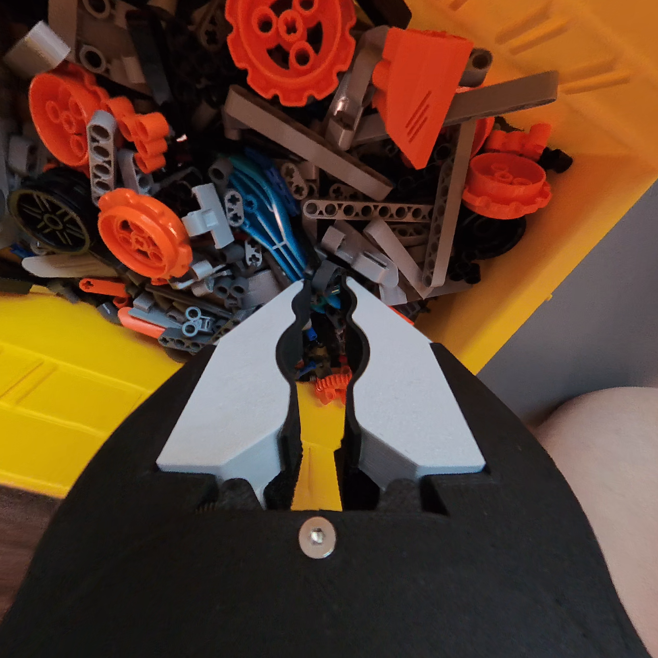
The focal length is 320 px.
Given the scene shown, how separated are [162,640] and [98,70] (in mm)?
158

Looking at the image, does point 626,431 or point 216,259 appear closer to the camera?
point 216,259

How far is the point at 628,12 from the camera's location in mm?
68

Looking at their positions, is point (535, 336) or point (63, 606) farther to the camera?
point (535, 336)

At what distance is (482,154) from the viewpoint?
0.465 ft

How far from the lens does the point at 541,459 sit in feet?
0.218

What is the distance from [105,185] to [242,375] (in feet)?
0.348

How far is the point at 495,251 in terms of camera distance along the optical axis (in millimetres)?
156

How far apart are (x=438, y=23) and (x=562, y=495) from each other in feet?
0.440

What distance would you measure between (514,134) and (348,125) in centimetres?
7.5

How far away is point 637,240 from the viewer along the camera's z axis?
0.185m

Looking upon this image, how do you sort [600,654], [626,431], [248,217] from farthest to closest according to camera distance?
[626,431]
[248,217]
[600,654]

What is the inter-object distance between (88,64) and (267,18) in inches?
2.58

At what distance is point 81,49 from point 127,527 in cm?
14.8

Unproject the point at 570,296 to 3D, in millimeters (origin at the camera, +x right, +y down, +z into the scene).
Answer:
(152, -21, 204)

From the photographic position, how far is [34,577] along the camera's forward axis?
5.1cm

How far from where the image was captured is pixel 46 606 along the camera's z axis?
4.9cm

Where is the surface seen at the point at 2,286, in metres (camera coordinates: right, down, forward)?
(-0.160, -0.022, 0.157)

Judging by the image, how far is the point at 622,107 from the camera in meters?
0.097

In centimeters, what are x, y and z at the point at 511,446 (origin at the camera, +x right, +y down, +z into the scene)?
(3.8, 2.4, 6.9)

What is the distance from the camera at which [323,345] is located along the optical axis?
189mm

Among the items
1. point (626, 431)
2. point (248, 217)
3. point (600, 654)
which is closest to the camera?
point (600, 654)
